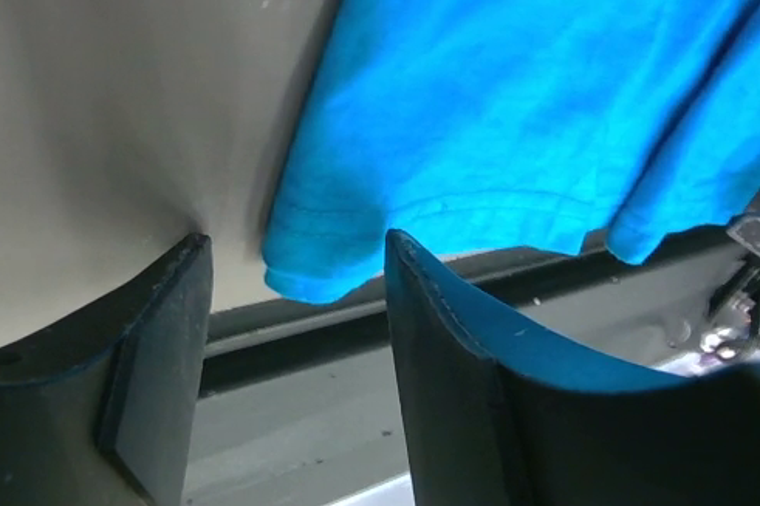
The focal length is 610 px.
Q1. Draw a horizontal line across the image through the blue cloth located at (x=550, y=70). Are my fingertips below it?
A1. yes

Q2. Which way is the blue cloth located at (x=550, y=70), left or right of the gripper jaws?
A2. right

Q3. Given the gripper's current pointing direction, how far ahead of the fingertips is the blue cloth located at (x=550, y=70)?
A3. approx. 1.5 inches

